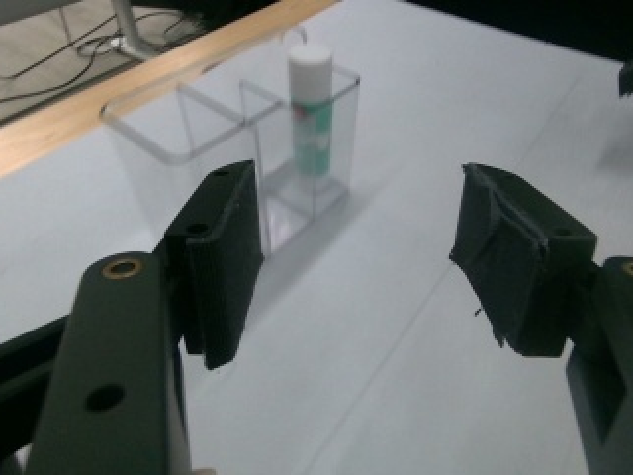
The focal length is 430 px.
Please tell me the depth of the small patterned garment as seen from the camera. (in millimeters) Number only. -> not visible
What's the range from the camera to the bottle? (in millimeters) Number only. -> 220
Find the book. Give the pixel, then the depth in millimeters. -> not found
